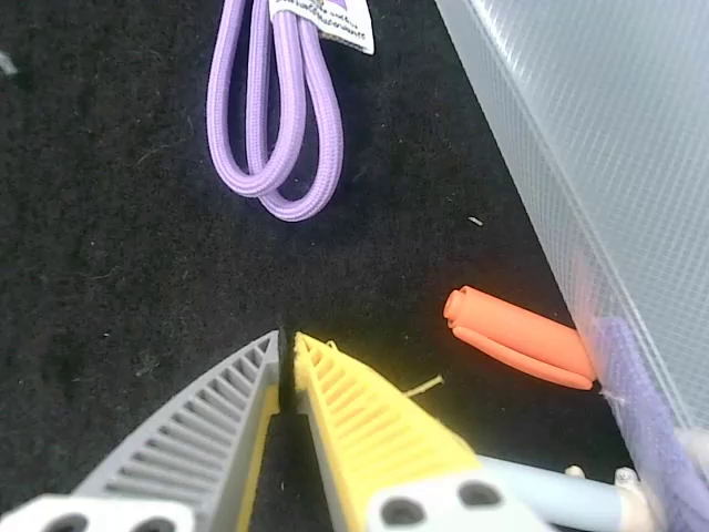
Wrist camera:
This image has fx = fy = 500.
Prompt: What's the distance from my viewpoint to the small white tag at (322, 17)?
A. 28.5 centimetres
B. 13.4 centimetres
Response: B

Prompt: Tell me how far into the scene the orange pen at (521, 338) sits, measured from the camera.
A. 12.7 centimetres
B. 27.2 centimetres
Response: A

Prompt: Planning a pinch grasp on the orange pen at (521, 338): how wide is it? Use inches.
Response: 0.6 inches

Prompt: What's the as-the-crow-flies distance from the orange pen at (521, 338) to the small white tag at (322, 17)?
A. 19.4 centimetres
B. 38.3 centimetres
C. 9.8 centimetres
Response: C

